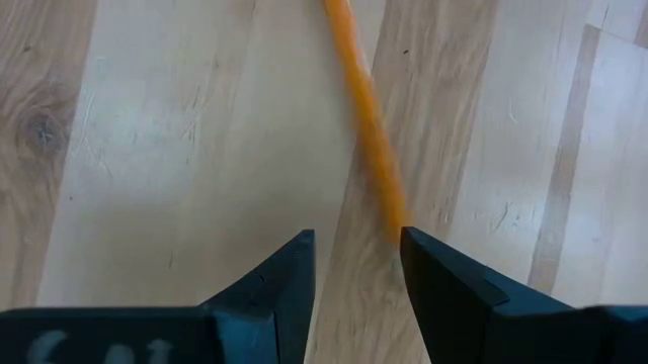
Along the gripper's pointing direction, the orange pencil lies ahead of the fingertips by 2.0 centimetres.
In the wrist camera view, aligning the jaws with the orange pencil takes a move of 0.6 centimetres to the right and 3.2 centimetres up.
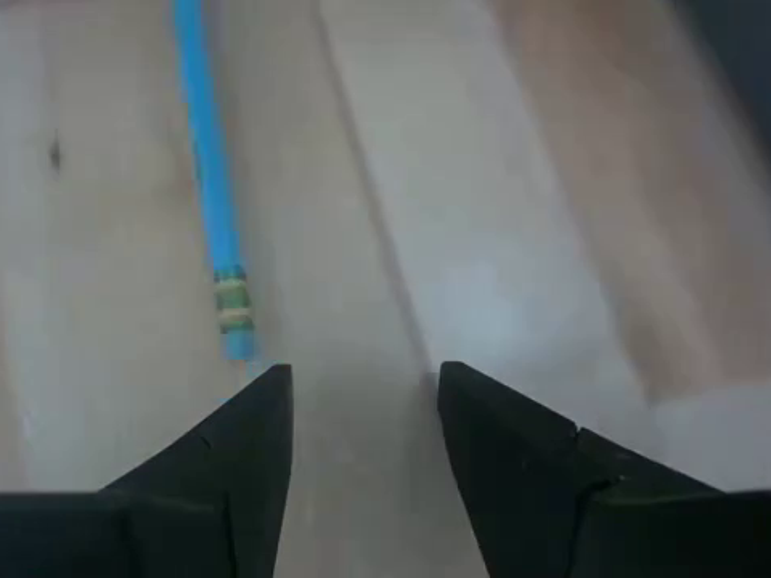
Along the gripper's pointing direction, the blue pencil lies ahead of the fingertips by 5.5 centimetres.
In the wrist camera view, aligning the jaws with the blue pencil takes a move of 4.3 centimetres to the left and 6.0 centimetres up.
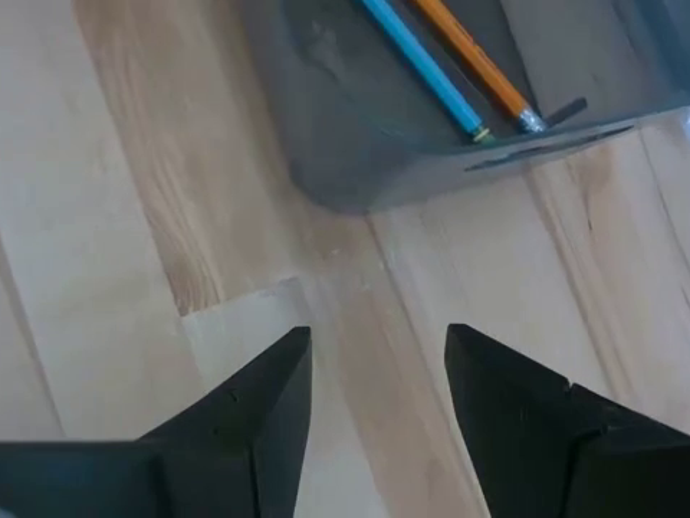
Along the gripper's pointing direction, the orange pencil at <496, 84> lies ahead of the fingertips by 12.7 centimetres.
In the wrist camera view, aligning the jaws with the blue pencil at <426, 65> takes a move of 2.8 centimetres to the right and 6.4 centimetres up.
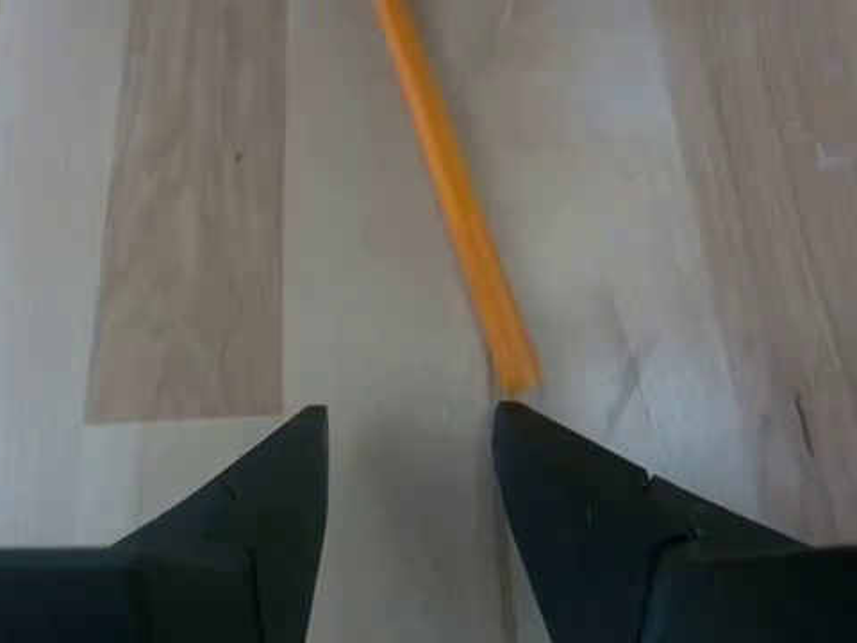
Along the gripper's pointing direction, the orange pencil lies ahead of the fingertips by 1.9 centimetres.
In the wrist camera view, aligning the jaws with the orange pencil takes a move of 1.8 centimetres to the right and 1.6 centimetres up.
